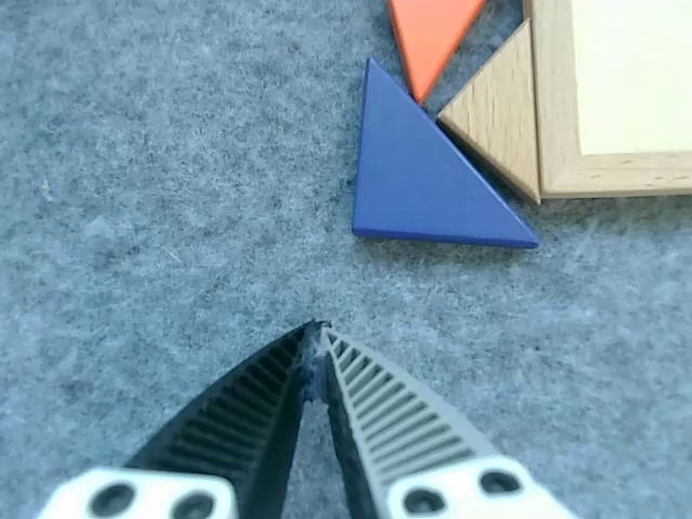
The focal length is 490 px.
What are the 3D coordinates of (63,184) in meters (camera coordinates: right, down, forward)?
(-0.080, -0.021, 0.139)

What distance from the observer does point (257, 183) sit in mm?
133

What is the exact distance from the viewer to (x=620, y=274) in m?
0.124

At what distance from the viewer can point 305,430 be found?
12.7cm

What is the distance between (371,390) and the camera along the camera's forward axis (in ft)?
0.317

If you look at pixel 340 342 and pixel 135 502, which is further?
pixel 340 342

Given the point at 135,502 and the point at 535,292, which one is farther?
the point at 535,292

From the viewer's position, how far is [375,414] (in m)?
0.090

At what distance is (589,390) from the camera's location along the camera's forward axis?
0.406 ft

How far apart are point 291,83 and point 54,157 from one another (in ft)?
0.232

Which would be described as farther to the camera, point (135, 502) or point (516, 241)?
point (516, 241)

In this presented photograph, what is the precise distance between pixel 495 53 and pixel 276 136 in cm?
6.0

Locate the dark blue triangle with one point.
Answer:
(426,185)

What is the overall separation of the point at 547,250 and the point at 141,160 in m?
0.112

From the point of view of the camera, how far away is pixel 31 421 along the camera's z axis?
13.8 centimetres

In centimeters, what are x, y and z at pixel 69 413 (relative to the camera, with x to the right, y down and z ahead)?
(-7.7, 4.3, 13.7)

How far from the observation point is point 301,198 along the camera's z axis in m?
0.132

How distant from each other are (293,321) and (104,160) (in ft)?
0.230
